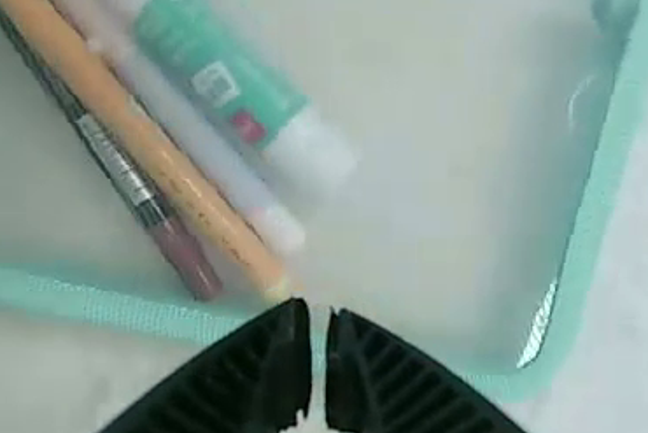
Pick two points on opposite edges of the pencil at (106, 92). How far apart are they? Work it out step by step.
Real span ≈ 1.3 cm
Opposite edges: (88, 110), (119, 82)
Span in pixels = √((119 − 88)² + (110 − 82)²) = 42 px
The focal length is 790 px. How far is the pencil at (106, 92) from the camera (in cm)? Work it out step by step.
Distance = focal length × real span / span in pixels = 790 × 1.3 / 42 = 24.5 cm
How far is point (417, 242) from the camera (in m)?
0.264
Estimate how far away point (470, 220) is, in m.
0.266
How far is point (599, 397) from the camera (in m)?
0.278
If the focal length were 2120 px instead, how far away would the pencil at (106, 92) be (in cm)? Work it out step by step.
Distance = focal length × real span / span in pixels = 2120 × 1.3 / 42 = 65.6 cm
